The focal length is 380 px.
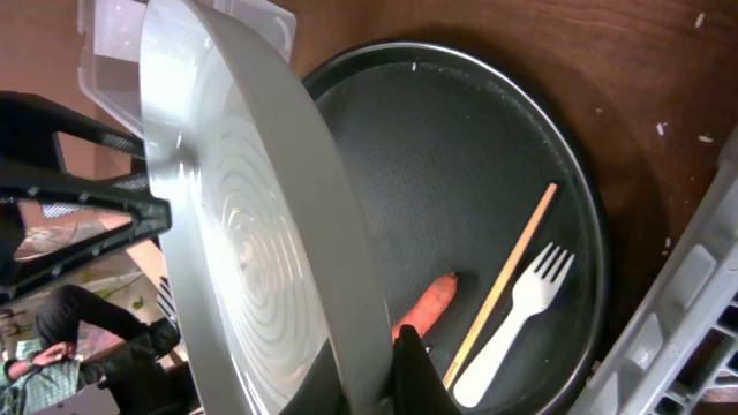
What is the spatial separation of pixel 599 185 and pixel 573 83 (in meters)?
0.070

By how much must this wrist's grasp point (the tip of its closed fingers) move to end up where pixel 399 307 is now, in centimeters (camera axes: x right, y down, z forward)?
(3.2, 5.9, 25.7)

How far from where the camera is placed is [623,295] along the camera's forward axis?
24.1 cm

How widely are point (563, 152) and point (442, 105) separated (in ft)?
0.334

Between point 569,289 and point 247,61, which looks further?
point 569,289

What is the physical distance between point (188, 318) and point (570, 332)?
0.809ft

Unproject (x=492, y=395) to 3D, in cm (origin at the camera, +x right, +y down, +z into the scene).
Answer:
(10.4, 15.5, 30.5)

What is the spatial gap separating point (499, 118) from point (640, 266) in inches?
5.33

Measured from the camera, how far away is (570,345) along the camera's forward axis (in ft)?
0.854

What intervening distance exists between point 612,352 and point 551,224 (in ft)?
0.289

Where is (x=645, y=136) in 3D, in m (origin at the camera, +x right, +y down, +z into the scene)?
(0.173, -0.044, 0.229)

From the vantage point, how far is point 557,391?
0.261 meters

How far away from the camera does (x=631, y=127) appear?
233mm

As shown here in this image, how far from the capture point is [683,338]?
149 millimetres

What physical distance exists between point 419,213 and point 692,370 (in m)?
0.205

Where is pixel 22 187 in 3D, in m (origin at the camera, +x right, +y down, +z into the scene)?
(-0.125, -0.007, 0.135)

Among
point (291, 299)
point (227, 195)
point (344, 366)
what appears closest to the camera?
point (344, 366)

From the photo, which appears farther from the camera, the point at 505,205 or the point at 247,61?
the point at 505,205

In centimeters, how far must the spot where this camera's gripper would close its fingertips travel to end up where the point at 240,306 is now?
10.1

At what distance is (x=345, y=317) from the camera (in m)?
0.067

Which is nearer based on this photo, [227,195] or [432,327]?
[227,195]

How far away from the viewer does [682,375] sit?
0.740 feet

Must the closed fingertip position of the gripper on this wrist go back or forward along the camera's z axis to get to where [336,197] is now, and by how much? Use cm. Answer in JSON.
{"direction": "back", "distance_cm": 2.4}

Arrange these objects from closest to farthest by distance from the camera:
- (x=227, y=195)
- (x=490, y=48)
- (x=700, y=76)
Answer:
(x=227, y=195) → (x=700, y=76) → (x=490, y=48)

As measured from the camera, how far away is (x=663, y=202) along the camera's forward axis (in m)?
0.227

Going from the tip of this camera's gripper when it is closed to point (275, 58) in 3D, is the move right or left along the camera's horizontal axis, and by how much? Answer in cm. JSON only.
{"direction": "left", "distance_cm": 2.0}

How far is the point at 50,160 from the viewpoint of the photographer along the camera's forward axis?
19.0 centimetres
